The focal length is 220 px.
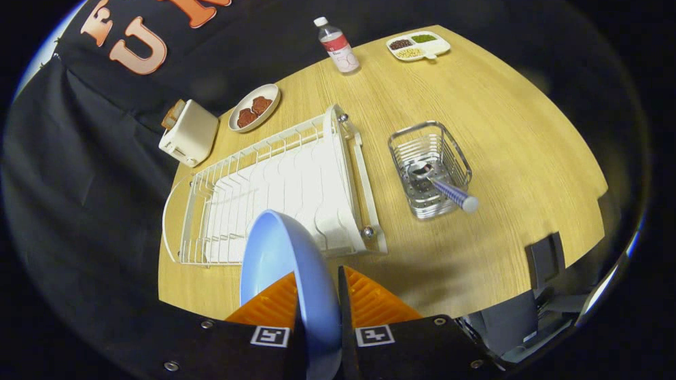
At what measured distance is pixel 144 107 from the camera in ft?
2.148

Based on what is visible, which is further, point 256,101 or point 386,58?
point 256,101

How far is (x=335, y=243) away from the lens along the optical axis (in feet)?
1.033

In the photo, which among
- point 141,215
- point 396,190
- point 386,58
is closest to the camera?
point 396,190

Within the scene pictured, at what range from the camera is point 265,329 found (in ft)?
0.220

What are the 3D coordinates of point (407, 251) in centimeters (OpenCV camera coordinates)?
(9.6, 9.7, 28.3)

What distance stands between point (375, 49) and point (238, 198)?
56.4 cm

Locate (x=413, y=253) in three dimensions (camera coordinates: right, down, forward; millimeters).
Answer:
(103, 98, 279)

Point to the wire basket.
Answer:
(431, 166)

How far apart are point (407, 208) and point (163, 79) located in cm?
97.6

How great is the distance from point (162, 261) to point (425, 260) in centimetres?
74.4

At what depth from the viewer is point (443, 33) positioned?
410 mm

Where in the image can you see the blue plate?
(281,265)

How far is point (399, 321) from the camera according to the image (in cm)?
8.0

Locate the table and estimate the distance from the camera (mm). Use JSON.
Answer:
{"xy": [505, 129], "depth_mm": 277}

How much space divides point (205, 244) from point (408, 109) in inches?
21.53

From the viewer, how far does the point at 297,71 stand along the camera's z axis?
659 mm

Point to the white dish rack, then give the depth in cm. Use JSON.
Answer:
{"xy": [274, 190], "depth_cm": 41.0}

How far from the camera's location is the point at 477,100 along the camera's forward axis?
31.5cm

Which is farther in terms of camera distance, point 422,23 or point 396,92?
point 422,23

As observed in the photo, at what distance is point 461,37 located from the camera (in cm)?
37.9
